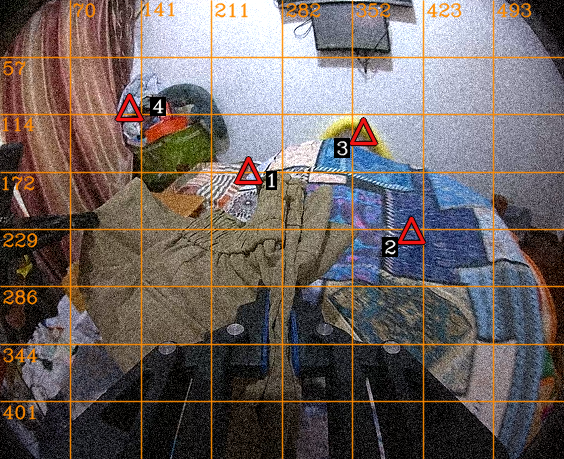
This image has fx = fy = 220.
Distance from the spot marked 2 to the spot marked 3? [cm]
95.4 centimetres

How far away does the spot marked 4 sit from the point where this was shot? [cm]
120.0 centimetres

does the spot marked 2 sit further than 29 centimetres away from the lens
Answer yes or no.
yes

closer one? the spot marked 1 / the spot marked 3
the spot marked 1

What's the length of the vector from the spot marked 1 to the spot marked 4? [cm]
133.2 centimetres

